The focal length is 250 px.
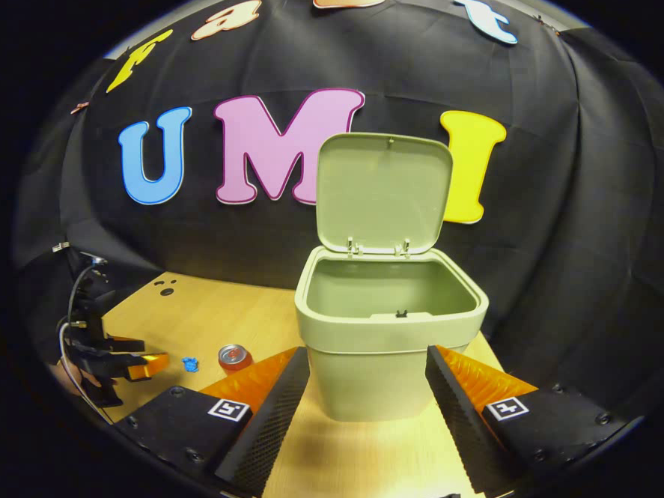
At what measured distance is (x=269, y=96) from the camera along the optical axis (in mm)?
414

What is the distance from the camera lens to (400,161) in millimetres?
289

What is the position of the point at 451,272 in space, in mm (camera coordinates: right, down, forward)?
(151, 34, 276)

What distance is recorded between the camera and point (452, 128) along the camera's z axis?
40.6cm

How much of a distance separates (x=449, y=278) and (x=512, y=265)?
0.45 m

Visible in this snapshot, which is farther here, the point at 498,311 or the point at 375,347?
the point at 498,311

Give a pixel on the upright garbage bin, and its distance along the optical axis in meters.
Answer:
[382,347], 0.192 meters

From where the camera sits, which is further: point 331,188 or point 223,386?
point 331,188

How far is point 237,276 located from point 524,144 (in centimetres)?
92.0

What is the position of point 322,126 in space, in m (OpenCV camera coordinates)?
(-0.029, -0.291, 0.446)

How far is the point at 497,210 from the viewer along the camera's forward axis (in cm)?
48.2

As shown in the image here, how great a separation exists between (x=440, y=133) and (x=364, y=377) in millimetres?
517

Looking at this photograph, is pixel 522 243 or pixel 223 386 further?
pixel 522 243

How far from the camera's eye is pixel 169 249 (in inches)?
27.59

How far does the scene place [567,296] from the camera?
0.40 metres

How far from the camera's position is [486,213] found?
49.3cm

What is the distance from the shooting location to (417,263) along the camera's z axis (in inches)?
13.98

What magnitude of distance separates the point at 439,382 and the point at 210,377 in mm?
481
